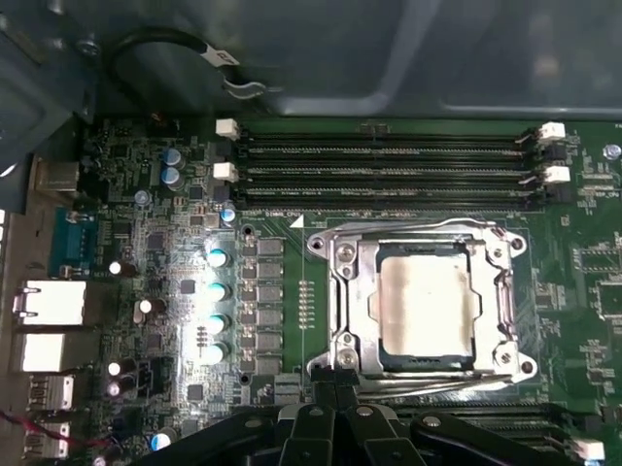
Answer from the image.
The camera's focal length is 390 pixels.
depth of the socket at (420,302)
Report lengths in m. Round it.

Approximately 0.17 m.

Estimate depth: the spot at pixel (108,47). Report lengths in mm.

Approximately 136 mm.

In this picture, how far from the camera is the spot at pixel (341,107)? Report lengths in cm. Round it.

Approximately 19 cm.

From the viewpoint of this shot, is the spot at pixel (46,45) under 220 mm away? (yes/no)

Yes.

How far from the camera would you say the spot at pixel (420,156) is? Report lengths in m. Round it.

Approximately 0.19 m.

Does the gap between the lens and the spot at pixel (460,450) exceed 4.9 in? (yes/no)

No.

